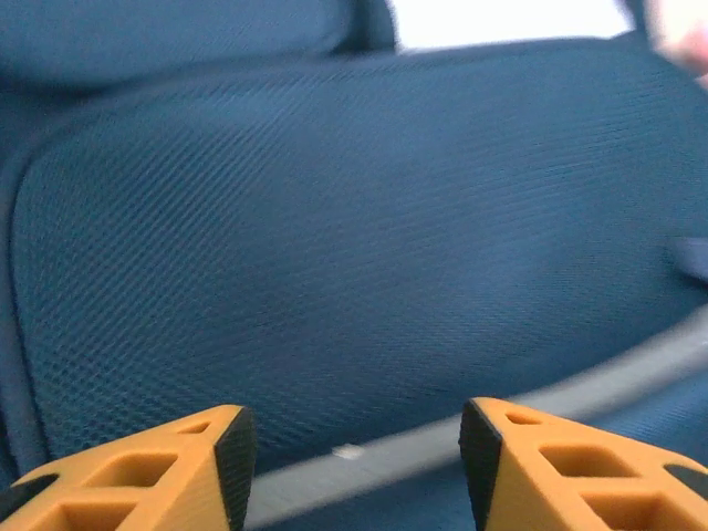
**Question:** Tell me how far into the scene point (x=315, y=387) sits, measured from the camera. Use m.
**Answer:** 0.127 meters

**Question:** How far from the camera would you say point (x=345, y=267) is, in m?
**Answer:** 0.132 meters

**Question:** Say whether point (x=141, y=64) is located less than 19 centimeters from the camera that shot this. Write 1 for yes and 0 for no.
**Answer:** 1

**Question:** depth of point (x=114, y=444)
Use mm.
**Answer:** 73 millimeters

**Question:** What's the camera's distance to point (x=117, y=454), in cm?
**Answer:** 7.1 centimeters

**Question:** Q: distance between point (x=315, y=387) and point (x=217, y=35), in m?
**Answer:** 0.108 meters

